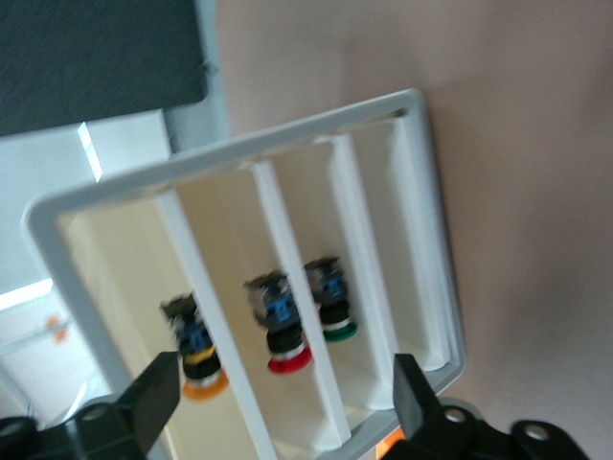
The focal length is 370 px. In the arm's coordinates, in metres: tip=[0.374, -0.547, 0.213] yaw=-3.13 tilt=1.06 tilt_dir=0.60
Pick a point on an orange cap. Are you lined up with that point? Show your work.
Orange cap: at (201, 379)
Spot straight below the gripper: (545, 220)
Offset right in the image: about -0.093 m
Offset up in the image: about -0.097 m
Image right, in the arm's axes = (cos(yaw), sin(yaw)) = (cos(-3.13), sin(-3.13)) = (-1.000, -0.012)
Image up, in the arm's axes = (-sin(yaw), cos(yaw)) = (0.012, -1.000)
Move = offset right * image right + offset up * image up = -0.093 * (-1.000, -0.012) + (-0.097) * (0.012, -1.000) = (0.092, 0.098) m
Target = tip + move = (0.374, -0.547) + (0.092, 0.098) = (0.466, -0.449) m
Distance to move = sqrt(0.092^2 + 0.098^2) = 0.134 m
Lined up (within 0.02 m)? 0.134 >= 0.02, so no
